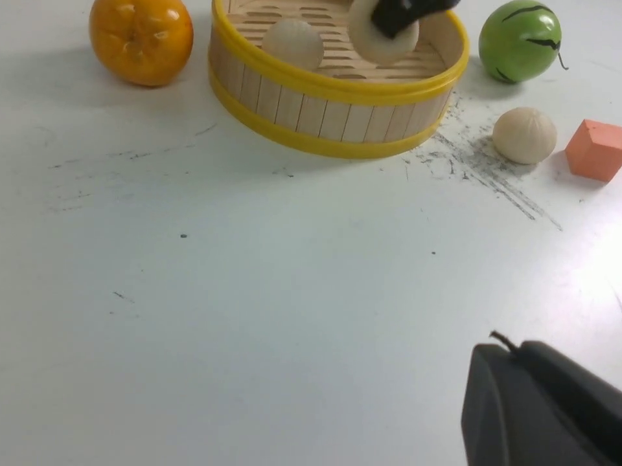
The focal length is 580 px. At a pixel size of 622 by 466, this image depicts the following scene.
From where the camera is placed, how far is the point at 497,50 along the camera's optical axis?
1.875 ft

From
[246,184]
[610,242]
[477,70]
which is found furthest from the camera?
[477,70]

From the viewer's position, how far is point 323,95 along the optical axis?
1.438ft

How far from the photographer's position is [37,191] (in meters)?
0.392

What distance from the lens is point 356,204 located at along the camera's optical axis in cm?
44.4

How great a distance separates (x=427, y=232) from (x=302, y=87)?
0.142 metres

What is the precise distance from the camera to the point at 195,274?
370 millimetres

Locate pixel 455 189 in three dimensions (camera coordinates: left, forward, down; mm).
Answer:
(-116, 477, -35)

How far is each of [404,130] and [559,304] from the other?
176 millimetres

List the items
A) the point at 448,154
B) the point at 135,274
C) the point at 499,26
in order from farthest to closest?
the point at 499,26, the point at 448,154, the point at 135,274

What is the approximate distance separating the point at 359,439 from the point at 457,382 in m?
0.075

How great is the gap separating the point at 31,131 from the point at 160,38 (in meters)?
0.119

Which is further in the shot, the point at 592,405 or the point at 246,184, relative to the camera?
the point at 246,184

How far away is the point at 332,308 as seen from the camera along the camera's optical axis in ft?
1.224

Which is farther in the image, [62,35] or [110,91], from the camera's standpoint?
[62,35]

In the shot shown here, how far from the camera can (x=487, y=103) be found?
57.6 cm

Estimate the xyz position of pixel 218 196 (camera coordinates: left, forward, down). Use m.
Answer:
(0.067, 0.421, -0.027)

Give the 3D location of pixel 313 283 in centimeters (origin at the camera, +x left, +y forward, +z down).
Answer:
(-0.1, 38.3, 3.3)

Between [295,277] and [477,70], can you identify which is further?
[477,70]

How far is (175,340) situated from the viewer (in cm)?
33.5

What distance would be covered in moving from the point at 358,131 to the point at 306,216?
87mm

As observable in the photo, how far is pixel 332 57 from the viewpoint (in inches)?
20.77

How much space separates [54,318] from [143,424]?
8.4 centimetres
